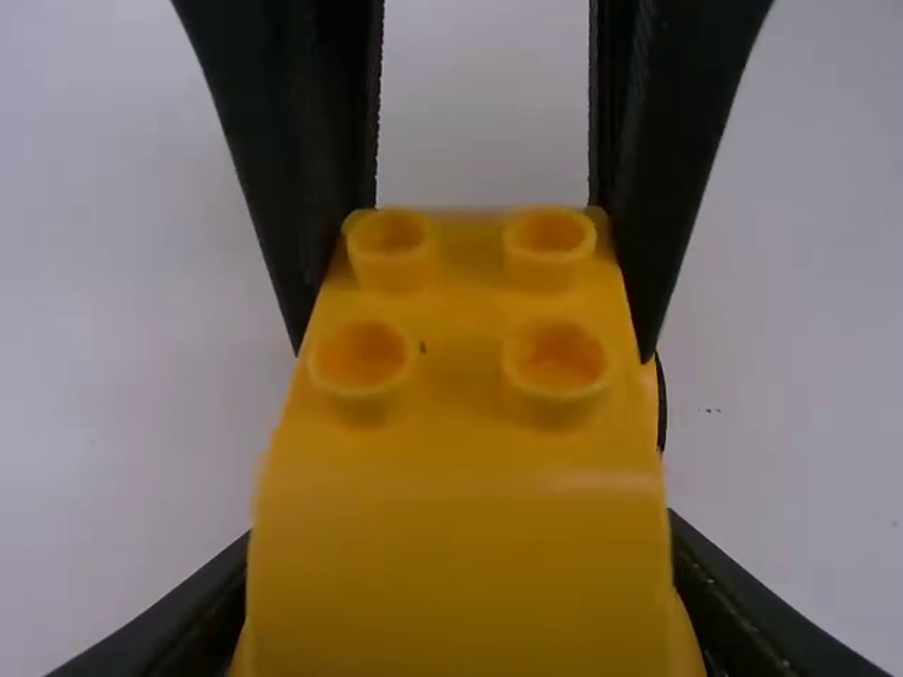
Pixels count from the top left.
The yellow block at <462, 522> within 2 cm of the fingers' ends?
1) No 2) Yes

1

